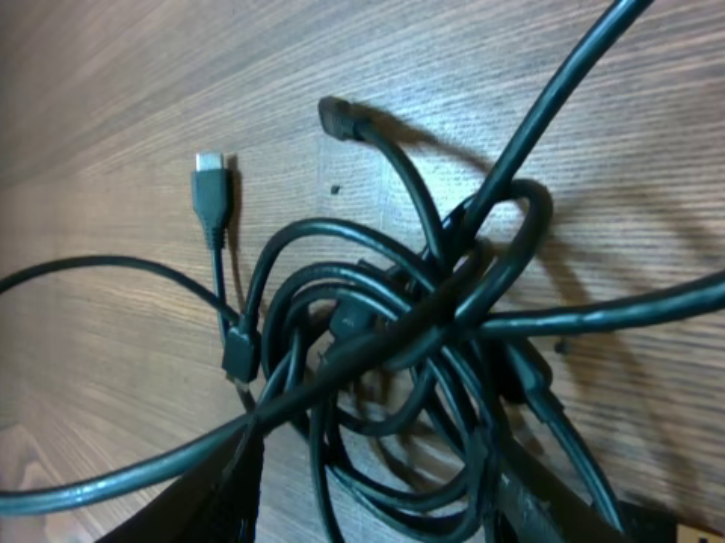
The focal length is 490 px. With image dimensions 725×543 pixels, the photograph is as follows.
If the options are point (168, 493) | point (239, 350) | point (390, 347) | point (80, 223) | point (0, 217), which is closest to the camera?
point (168, 493)

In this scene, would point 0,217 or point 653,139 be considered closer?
point 653,139

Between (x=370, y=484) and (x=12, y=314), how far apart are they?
0.57m

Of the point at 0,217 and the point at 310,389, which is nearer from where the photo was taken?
the point at 310,389

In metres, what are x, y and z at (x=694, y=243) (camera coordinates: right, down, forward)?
(0.086, -0.007, 0.124)

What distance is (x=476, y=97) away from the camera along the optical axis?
0.17m

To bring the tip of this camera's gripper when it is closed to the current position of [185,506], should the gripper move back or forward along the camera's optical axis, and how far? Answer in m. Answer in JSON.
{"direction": "back", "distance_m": 0.032}

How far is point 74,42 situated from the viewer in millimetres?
420

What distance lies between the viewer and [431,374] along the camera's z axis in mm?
140

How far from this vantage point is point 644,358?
0.13 meters

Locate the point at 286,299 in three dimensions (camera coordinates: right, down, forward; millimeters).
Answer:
(-27, 10, 175)

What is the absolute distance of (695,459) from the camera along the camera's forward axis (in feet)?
0.41

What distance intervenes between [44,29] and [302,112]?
0.41m

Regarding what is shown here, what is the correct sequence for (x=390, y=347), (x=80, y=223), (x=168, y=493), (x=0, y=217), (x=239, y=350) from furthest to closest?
1. (x=0, y=217)
2. (x=80, y=223)
3. (x=239, y=350)
4. (x=390, y=347)
5. (x=168, y=493)

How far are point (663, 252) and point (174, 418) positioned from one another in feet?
0.95

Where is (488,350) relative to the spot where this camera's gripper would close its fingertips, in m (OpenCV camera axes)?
(0.032, -0.013, 0.035)

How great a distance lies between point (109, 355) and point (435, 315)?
1.131 feet

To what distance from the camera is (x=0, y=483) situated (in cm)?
63.9

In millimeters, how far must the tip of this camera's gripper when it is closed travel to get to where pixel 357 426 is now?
94

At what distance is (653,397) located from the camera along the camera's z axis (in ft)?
0.43

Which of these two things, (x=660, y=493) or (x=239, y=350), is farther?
(x=239, y=350)

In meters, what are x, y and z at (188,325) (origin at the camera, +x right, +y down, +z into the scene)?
(-0.106, 0.033, 0.299)

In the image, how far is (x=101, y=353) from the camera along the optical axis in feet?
1.29

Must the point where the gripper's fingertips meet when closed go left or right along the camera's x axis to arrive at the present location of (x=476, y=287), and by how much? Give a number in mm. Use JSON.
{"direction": "right", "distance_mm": 26}

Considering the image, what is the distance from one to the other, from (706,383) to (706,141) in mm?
62

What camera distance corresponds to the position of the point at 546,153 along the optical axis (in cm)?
15.0

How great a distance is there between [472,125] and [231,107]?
149 millimetres
